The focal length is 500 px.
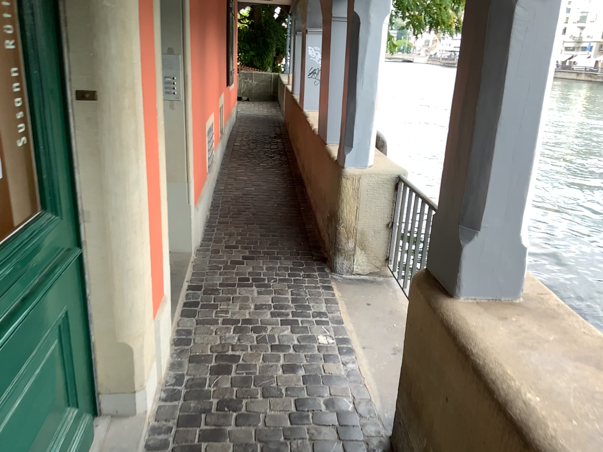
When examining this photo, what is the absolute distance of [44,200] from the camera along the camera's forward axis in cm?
150

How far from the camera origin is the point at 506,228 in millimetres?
1520

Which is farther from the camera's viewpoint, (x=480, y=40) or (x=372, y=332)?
(x=372, y=332)

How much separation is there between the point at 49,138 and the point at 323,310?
1.90m

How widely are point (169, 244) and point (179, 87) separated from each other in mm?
930

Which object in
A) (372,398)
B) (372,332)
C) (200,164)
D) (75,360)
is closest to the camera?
(75,360)

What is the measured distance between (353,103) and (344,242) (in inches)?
37.0

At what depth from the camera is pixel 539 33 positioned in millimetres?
1327

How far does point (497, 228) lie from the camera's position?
151 centimetres

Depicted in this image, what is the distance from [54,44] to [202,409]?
4.86 ft

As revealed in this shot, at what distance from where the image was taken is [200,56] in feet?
12.2

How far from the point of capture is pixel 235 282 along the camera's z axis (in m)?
3.28

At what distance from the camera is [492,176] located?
1.45m

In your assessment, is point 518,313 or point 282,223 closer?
point 518,313

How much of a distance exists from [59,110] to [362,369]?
1.76 metres

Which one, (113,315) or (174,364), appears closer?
(113,315)

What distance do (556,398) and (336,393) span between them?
127 centimetres

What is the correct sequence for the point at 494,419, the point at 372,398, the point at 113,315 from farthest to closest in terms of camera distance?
1. the point at 372,398
2. the point at 113,315
3. the point at 494,419

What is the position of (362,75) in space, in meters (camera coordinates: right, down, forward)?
(0.41, -0.94, 3.12)

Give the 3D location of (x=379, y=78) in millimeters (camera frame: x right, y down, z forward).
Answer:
(521, -936, 3154)

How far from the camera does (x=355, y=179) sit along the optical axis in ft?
10.9

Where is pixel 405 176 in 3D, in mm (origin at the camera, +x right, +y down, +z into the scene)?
(734, -336, 3385)

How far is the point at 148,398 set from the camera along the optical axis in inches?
82.2
